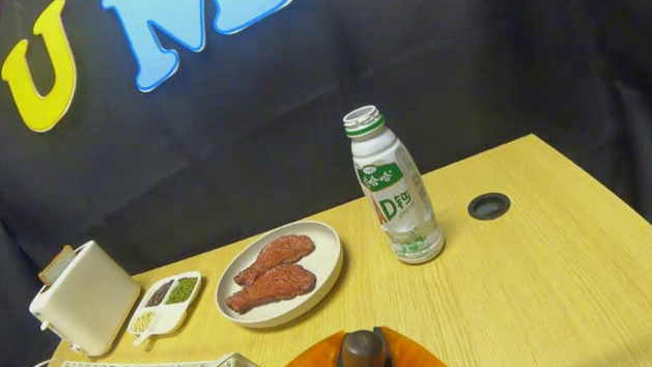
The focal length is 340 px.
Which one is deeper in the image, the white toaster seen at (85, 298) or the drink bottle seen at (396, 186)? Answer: The white toaster, it's more distant.
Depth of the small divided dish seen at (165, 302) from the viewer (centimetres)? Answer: It's 49.1 cm away.
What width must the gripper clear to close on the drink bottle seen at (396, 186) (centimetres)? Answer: roughly 5.5 cm
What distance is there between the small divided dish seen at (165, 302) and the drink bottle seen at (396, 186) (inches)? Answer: About 18.7 in, straight-line.
